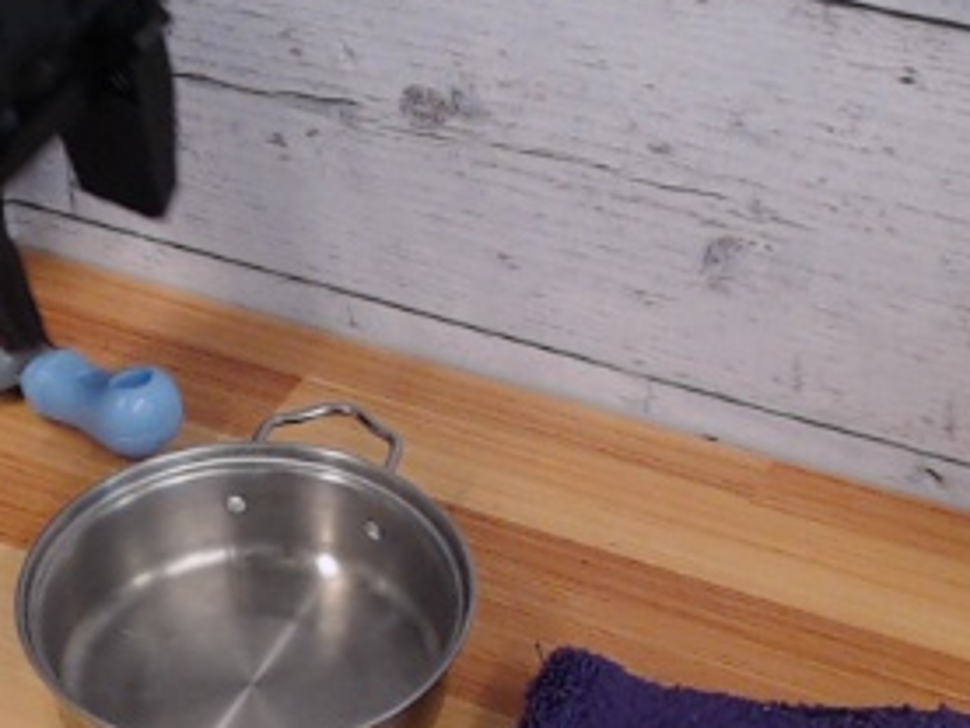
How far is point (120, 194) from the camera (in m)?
0.534
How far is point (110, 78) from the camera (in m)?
0.501
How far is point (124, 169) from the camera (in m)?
0.525
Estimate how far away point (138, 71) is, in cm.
49.4
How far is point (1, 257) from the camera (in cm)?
47.9
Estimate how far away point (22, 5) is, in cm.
45.6
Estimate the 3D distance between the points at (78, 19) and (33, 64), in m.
0.017
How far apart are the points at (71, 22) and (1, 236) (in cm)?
5.0
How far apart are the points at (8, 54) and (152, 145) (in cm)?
6.0
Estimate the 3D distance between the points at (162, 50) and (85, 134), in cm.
3.5
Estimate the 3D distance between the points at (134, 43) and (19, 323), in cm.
7.0
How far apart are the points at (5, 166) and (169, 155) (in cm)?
5.2
